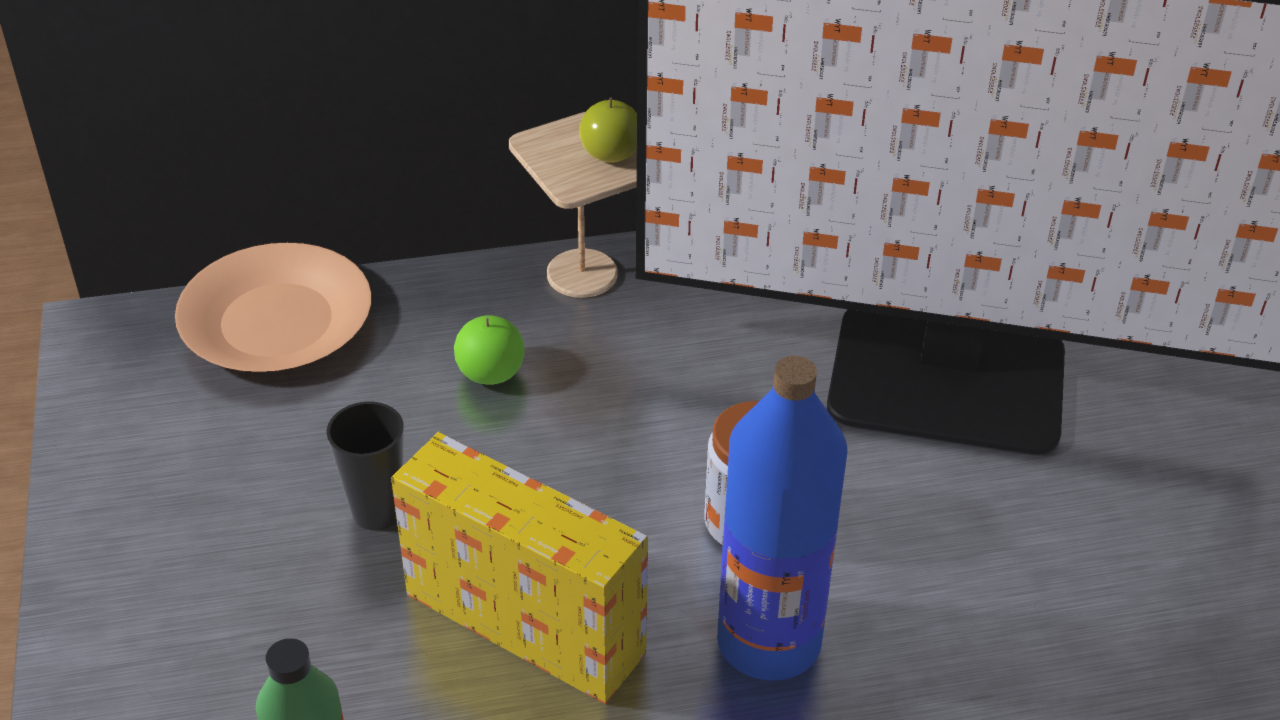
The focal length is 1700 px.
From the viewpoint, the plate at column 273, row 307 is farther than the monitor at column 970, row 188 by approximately 0.2m.
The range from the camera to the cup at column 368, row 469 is 1.4m.
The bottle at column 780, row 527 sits 1.3m from the camera.
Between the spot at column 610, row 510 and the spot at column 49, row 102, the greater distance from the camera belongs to the spot at column 49, row 102.
